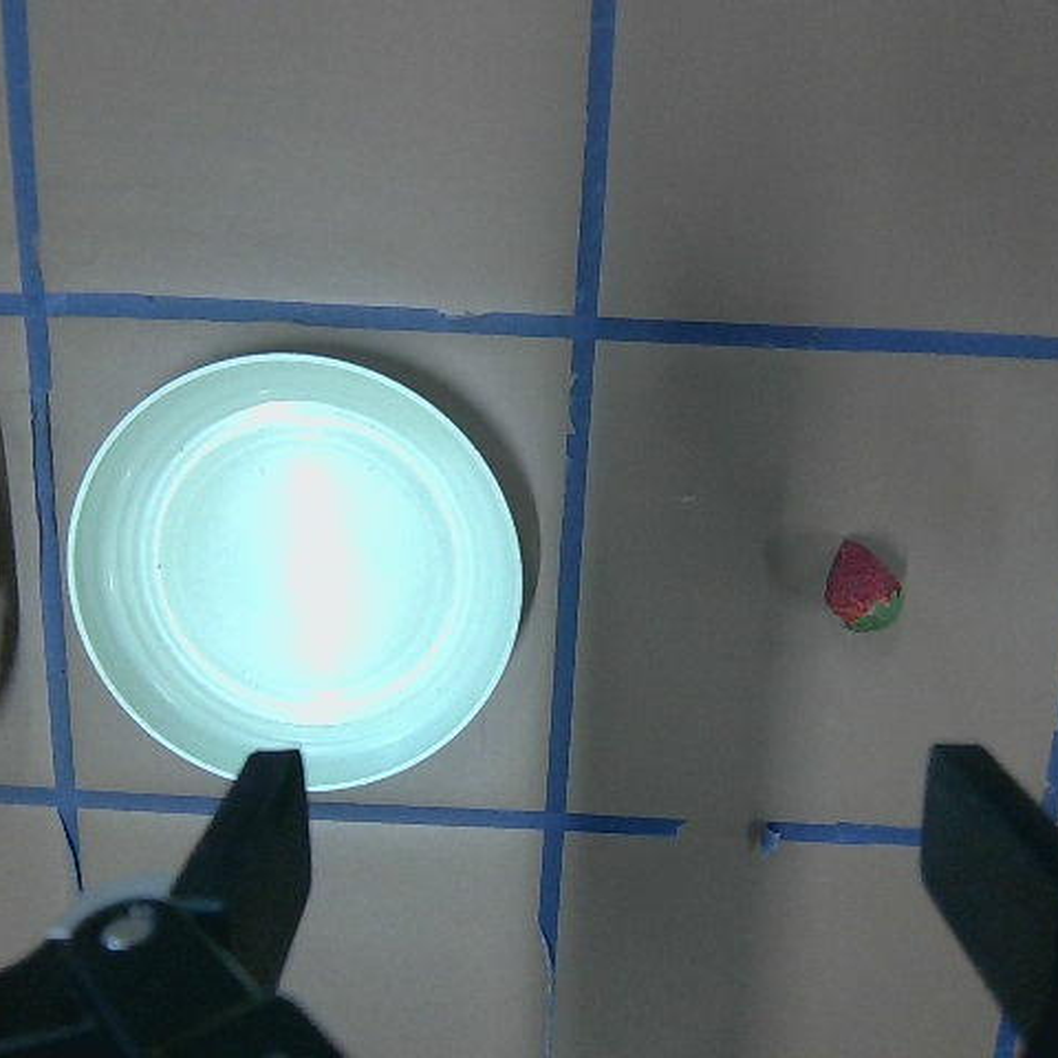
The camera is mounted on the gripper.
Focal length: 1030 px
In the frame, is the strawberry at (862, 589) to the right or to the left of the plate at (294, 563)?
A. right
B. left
A
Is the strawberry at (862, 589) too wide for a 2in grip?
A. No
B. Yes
A
